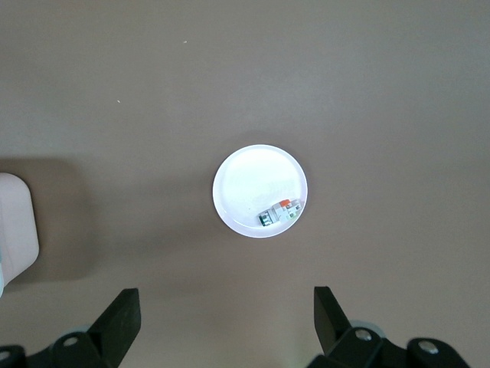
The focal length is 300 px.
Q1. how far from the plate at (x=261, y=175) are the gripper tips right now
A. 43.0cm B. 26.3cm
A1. A

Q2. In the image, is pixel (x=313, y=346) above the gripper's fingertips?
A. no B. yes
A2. A

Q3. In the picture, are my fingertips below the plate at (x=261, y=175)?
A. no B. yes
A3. B

